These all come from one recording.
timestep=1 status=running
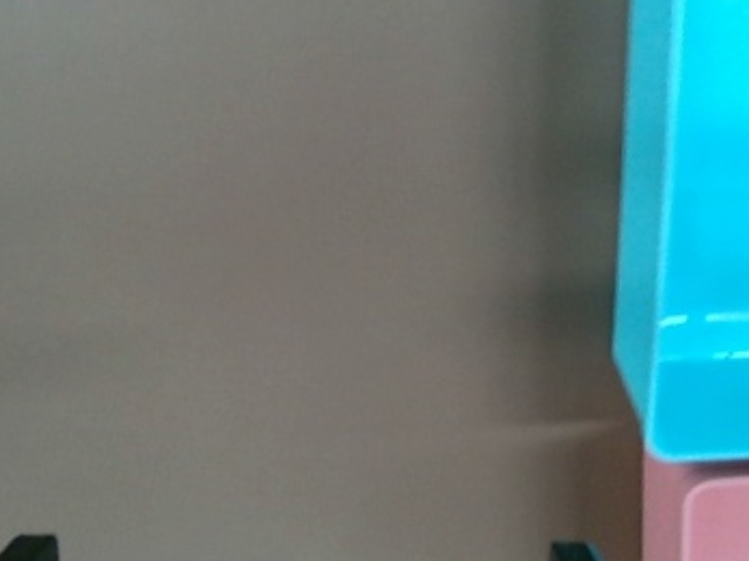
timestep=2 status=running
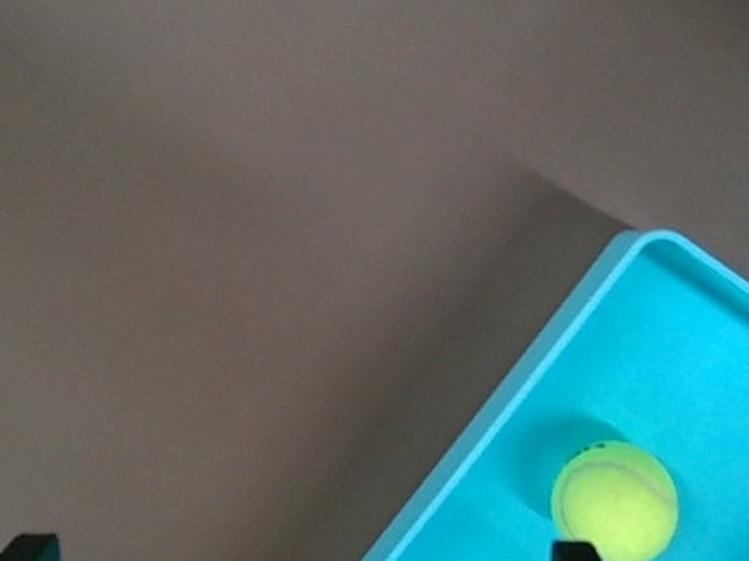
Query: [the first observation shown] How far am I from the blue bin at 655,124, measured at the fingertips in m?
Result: 0.312 m, roughly.
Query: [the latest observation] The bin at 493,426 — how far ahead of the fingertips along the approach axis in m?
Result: The bin at 493,426 is 0.216 m ahead.
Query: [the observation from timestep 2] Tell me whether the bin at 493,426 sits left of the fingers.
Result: Nope.
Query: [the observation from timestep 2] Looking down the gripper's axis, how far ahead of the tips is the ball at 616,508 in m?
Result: 0.242 m from the fingertips.
